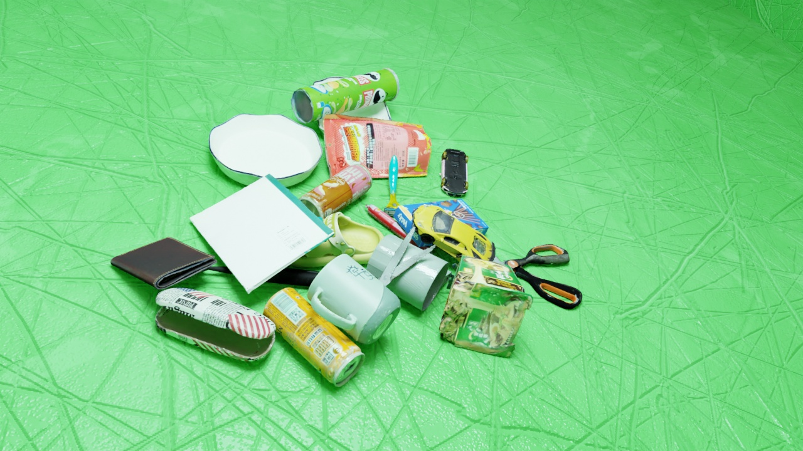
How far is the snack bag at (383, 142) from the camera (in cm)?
111.7
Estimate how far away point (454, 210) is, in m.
1.00
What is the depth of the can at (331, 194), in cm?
100.5
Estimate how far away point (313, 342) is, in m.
0.74
